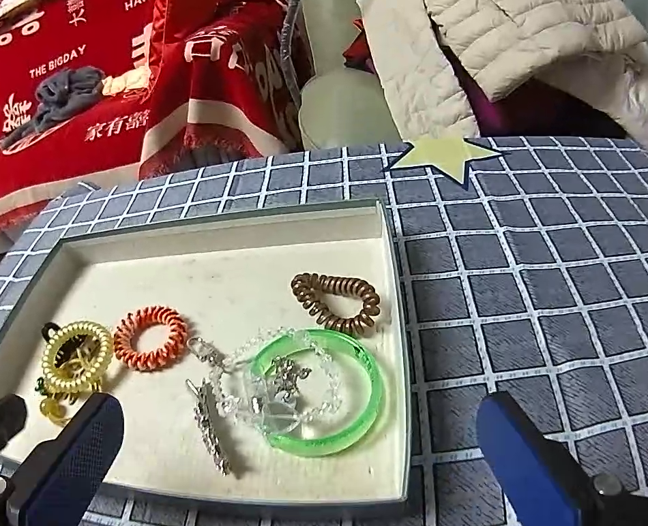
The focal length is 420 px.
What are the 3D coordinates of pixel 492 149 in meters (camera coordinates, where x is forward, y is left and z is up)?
(0.399, -0.175, 0.117)

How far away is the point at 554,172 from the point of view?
36.2cm

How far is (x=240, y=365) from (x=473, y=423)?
13.8cm

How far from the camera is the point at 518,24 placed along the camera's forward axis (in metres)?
0.480

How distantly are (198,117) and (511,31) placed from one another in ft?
2.121

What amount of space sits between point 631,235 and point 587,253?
2.29 inches

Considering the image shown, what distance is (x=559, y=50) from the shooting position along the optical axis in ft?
1.484

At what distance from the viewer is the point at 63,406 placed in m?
0.230

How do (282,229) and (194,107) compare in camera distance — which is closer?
(282,229)

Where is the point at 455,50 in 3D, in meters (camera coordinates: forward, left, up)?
(0.555, -0.201, 0.320)

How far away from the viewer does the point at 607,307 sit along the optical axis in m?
0.236

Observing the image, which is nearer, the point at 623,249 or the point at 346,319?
the point at 346,319

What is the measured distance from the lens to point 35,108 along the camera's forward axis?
133.3cm

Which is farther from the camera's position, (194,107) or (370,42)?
(194,107)

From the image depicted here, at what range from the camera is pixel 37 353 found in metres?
0.271

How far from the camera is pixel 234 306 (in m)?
0.283

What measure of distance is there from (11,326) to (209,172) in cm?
25.8
